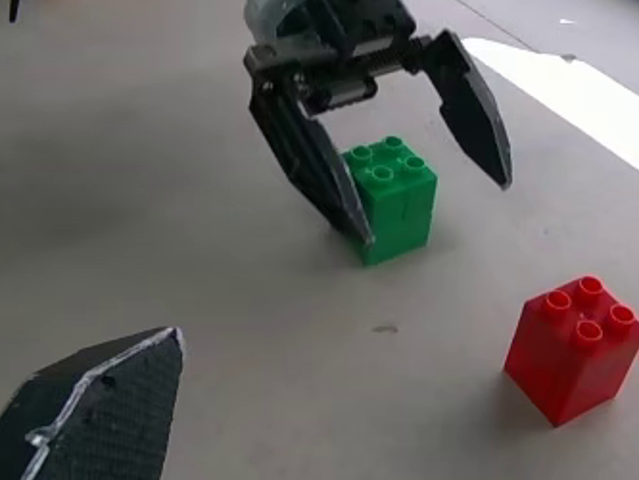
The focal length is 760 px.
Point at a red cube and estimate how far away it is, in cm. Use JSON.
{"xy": [578, 340], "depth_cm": 24.3}
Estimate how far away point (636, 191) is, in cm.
37.5
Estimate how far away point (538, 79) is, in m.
0.454
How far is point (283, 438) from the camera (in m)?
0.251
